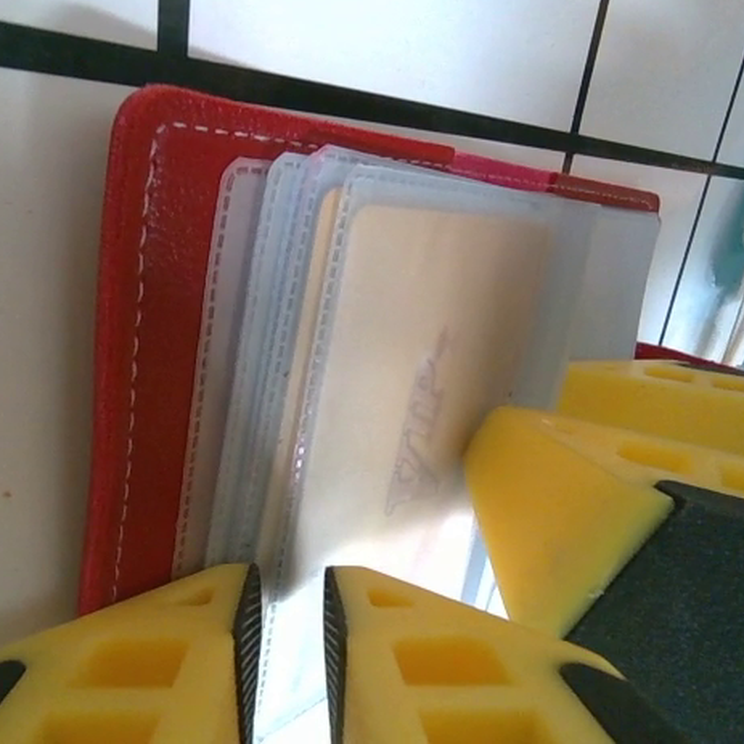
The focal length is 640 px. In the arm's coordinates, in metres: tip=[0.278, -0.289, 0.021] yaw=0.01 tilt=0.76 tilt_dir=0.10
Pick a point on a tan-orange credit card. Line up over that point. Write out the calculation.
Tan-orange credit card: pixel (416, 373)
Spot straight below the gripper: (285, 588)
Error right in the image ≈ 0.028 m
Error up in the image ≈ 0.026 m
Image right, in the arm's axes = (cos(yaw), sin(yaw)) = (cos(0.01), sin(0.01)) = (1.000, 0.010)
Image up, in the arm's axes = (-sin(yaw), cos(yaw)) = (-0.010, 1.000)
Move = error right × image right + error up × image up = 0.028 × (1.000, 0.010) + 0.026 × (-0.010, 1.000) = (0.028, 0.026) m
Goal = tip + move = (0.278, -0.289) + (0.028, 0.026) = (0.306, -0.263) m
Length of the move = √(0.028² + 0.026²) = 0.038 m
Lined up to begin with (within 0.02 m)? 0.038 ≥ 0.02, so no
